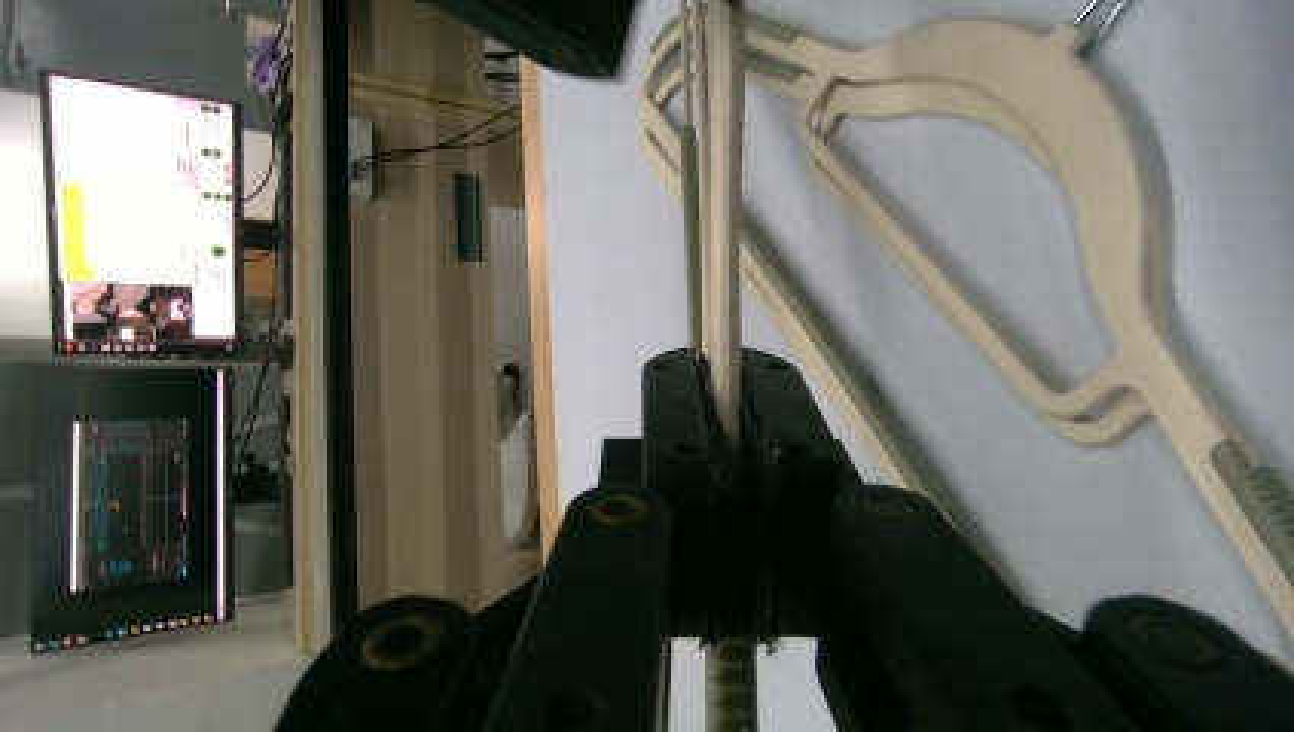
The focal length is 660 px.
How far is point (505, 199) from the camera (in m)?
2.06
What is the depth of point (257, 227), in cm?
167.4
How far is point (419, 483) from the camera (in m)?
1.42
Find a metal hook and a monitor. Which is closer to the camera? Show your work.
Metal hook: pixel (1084, 53), depth ≈ 17.7 cm
Monitor: pixel (141, 144), depth ≈ 150.8 cm
Comparison: 17.7 < 150.8
Closer: metal hook
